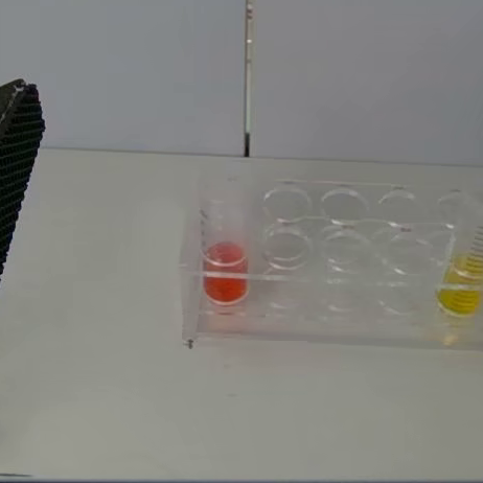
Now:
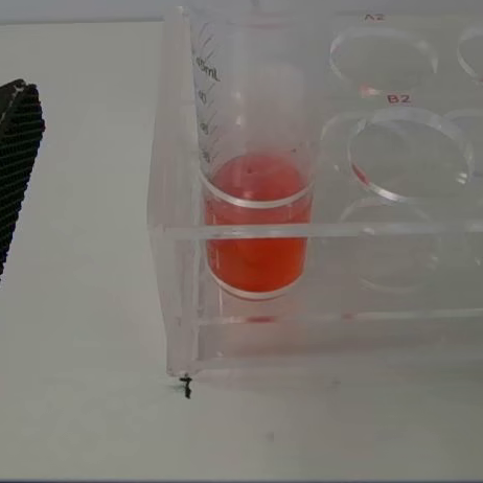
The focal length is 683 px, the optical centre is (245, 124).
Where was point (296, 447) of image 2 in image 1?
[235, 371]
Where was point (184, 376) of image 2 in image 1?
[189, 340]
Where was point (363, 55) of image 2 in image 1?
[302, 185]
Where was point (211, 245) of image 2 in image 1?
[204, 278]
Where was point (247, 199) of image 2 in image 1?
[218, 262]
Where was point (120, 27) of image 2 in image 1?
[173, 155]
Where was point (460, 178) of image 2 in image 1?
[331, 257]
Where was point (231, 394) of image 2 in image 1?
[210, 347]
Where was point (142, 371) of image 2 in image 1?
[172, 334]
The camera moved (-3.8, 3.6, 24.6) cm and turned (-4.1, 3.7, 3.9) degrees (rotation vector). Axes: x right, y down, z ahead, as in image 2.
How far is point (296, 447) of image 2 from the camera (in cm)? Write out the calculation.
In image 1: (235, 371)
Lens distortion: small
Without the rotation = (235, 371) rotated by (4.1, -3.7, -3.9) degrees = (206, 319)
Shift in y = 319 − 447 = -128 px
Pixels from centre = 319 − 124 = 195 px
Depth = (focal length × move down − pixels from centre × move ahead) / shift = (683 × 3.6 − 195 × 24.6) / (-128) = (2458.8 − 4797) / (-128) = -2338.2 / (-128) = 18.3 cm
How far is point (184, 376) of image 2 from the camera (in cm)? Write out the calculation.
In image 1: (189, 340)
Lens distortion: small
Without the rotation = (189, 340) rotated by (4.1, -3.7, -3.9) degrees = (159, 293)
Shift in y = 293 − 376 = -83 px
Pixels from centre = 293 − 124 = 169 px
Depth = (focal length × move down − pixels from centre × move ahead) / shift = (683 × 3.6 − 169 × 24.6) / (-83) = (2458.8 − 4157.4) / (-83) = -1698.6 / (-83) = 20.5 cm
